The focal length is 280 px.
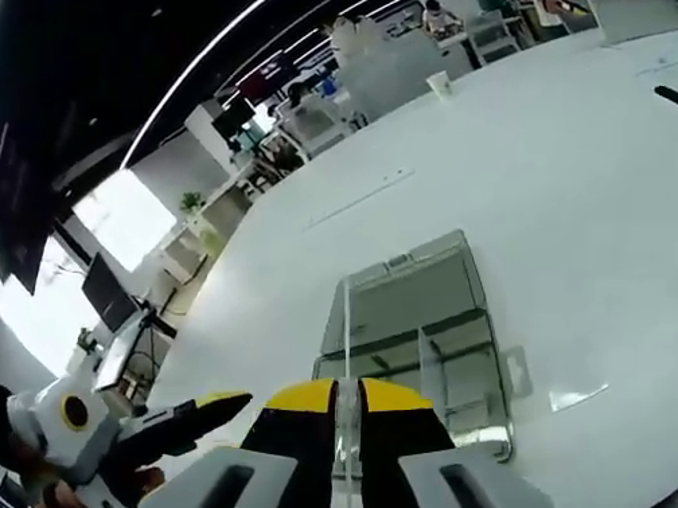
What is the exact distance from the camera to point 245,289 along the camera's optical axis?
0.616 meters

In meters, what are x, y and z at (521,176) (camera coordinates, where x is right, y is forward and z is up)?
(0.248, 0.318, 0.104)

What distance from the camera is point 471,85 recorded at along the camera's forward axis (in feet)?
2.329

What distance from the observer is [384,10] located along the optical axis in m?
4.122

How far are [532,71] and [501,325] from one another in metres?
0.764

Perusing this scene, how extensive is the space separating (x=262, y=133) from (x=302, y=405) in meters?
4.544

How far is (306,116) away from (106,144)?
386.4 cm

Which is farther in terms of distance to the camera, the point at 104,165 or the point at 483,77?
the point at 104,165

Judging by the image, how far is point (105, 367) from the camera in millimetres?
682

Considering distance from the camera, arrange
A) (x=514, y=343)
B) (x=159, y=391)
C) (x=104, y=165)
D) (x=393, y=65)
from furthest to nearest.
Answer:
1. (x=104, y=165)
2. (x=393, y=65)
3. (x=159, y=391)
4. (x=514, y=343)

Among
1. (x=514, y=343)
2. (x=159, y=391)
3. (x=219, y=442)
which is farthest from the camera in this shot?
(x=159, y=391)

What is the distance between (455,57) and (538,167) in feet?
8.415

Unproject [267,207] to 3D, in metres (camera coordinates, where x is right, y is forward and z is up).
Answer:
(-0.275, 1.052, 0.177)

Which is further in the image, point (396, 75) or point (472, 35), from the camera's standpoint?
point (472, 35)

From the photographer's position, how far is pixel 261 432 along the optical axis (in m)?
0.069

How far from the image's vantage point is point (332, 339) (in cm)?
28.6

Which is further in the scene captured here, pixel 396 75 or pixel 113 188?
pixel 113 188

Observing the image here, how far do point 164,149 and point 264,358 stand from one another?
6350 mm

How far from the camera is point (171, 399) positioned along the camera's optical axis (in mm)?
469

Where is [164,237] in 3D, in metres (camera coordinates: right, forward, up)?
(-3.149, 4.439, 0.297)

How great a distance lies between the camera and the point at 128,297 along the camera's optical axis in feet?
2.173

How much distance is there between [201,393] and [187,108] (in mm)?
6282

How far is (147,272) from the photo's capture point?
4032 millimetres
